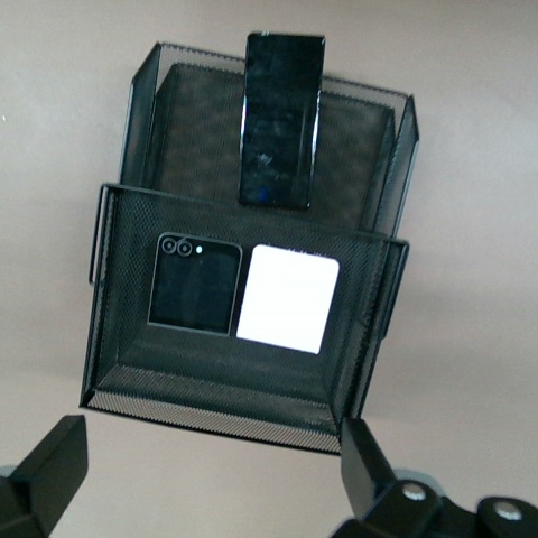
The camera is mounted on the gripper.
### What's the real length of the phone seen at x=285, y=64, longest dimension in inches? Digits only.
5.8

